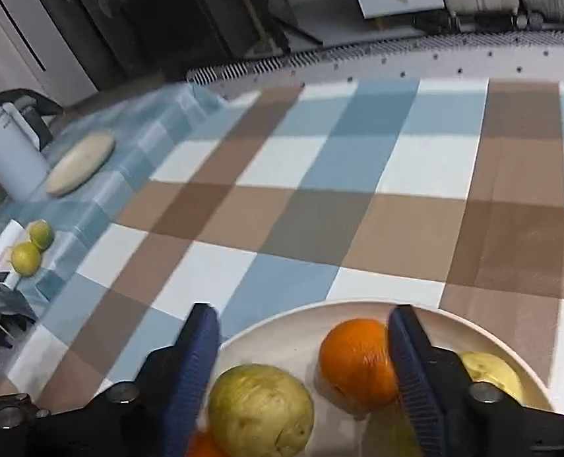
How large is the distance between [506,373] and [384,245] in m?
0.13

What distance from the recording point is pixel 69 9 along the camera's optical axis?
2101mm

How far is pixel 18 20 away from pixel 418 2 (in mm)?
2853

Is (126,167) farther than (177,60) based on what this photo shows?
No

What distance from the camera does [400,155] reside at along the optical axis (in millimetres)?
291

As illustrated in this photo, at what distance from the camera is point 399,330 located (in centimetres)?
10.8

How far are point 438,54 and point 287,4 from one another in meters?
1.05

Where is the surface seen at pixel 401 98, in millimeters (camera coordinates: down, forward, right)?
(-118, 342, 108)

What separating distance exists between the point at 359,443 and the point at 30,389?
11.18 inches

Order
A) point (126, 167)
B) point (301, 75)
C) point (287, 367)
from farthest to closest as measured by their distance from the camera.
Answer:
point (301, 75)
point (126, 167)
point (287, 367)

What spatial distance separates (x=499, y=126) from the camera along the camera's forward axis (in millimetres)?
267

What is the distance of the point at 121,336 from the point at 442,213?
0.24m

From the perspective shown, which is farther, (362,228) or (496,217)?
(362,228)

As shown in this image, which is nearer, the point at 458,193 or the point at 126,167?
the point at 458,193

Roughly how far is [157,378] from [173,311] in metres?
0.20

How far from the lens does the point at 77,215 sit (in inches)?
26.08

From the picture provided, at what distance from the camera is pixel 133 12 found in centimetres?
190.6

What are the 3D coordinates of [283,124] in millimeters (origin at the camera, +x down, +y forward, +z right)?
(-103, 390, 2)

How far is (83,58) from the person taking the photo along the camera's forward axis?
8.055 feet

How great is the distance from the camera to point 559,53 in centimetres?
101.0

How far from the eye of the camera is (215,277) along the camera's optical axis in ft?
0.93

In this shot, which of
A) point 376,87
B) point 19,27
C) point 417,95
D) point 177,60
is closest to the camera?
point 417,95

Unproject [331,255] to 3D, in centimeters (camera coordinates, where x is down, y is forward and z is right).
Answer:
(1.7, 25.5, 3.1)
